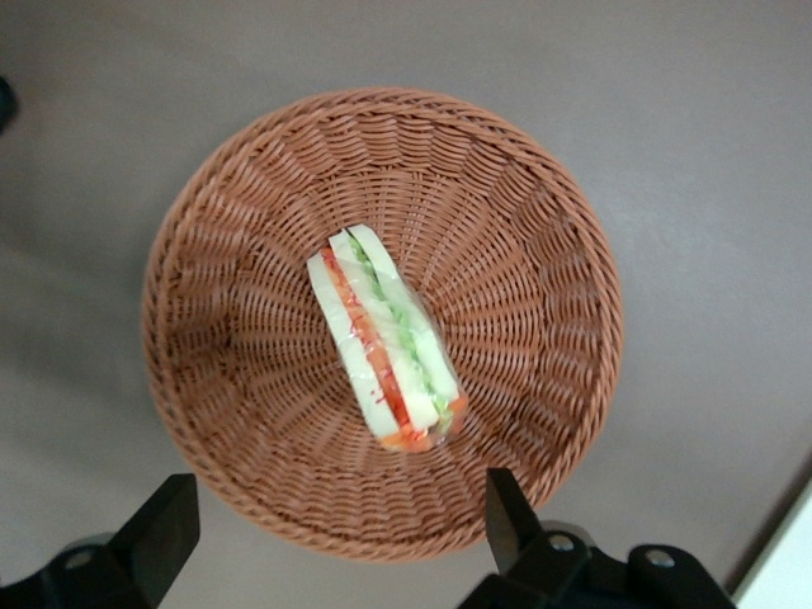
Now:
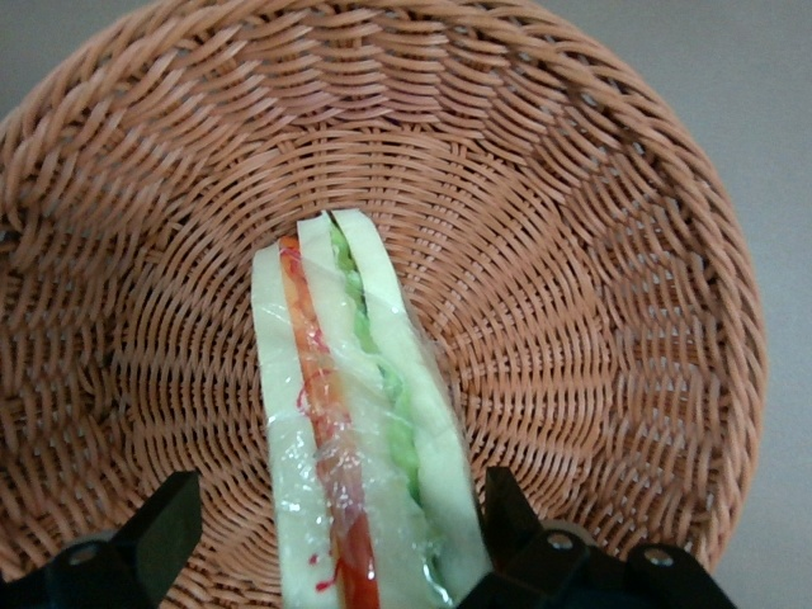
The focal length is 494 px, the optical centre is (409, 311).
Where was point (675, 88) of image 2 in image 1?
[549, 109]
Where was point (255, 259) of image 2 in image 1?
[308, 264]
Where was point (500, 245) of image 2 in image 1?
[453, 229]
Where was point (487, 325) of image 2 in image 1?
[454, 280]
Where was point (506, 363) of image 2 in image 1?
[470, 301]
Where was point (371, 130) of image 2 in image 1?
[362, 173]
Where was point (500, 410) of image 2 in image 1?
[471, 331]
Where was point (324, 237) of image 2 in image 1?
[346, 244]
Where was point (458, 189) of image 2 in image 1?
[421, 200]
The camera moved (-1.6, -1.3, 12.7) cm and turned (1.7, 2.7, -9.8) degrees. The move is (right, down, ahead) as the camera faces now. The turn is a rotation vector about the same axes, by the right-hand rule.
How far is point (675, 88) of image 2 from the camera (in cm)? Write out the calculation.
Match in image 1: (549, 109)
Lens distortion: small
Without the rotation = (549, 109) rotated by (-1.7, -2.7, 9.8) degrees = (553, 152)
Parallax in x = 553 - 675 = -122 px
Pixels from centre = 553 - 409 = 144 px
Depth = (focal length * move right - pixels from centre * move ahead) / parallax = (494 * (-1.6) - 144 * 12.7) / (-122) = (-790.4 - 1828.8) / (-122) = -2619.2 / (-122) = 21.5 cm
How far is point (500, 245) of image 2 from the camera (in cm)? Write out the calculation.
Match in image 1: (453, 229)
Lens distortion: small
Without the rotation = (453, 229) rotated by (-1.7, -2.7, 9.8) degrees = (442, 251)
Parallax in x = 442 - 500 = -58 px
Pixels from centre = 442 - 409 = 33 px
Depth = (focal length * move right - pixels from centre * move ahead) / parallax = (494 * (-1.6) - 33 * 12.7) / (-58) = (-790.4 - 419.1) / (-58) = -1209.5 / (-58) = 20.9 cm
